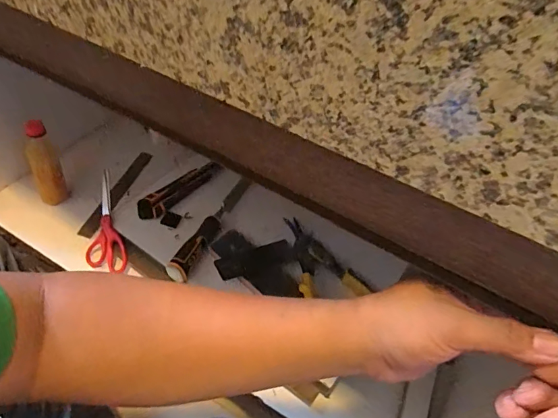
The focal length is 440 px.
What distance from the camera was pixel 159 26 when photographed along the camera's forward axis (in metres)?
0.26

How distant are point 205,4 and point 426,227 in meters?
0.20

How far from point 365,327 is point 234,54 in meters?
0.20

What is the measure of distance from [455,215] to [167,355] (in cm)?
21.3

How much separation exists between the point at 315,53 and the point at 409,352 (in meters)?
0.20

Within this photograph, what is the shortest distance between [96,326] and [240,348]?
0.331 feet

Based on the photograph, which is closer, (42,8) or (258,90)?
(258,90)

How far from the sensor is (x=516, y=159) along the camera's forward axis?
0.679 ft

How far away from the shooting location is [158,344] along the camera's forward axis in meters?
0.30

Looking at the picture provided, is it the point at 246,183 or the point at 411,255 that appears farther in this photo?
the point at 246,183

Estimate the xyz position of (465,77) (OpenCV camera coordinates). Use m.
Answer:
(0.079, -0.057, 0.196)

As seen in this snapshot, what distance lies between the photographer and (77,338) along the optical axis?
0.969 feet

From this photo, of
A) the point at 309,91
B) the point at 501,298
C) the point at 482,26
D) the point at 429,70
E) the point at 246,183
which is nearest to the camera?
the point at 482,26

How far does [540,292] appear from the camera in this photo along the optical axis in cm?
29.1

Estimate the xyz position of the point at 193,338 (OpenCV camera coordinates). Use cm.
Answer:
(-6.0, 9.0, 30.4)

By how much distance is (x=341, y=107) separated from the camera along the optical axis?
0.774 feet

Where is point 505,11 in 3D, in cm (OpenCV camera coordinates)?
(8.5, -7.5, 17.4)

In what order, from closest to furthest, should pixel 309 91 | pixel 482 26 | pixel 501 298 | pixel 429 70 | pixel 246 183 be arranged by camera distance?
pixel 482 26
pixel 429 70
pixel 309 91
pixel 501 298
pixel 246 183

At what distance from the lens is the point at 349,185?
318 millimetres

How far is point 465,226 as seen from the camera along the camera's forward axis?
294 millimetres

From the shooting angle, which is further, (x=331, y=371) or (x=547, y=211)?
(x=331, y=371)

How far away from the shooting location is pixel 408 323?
0.30 meters

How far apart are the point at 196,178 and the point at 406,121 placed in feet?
2.13
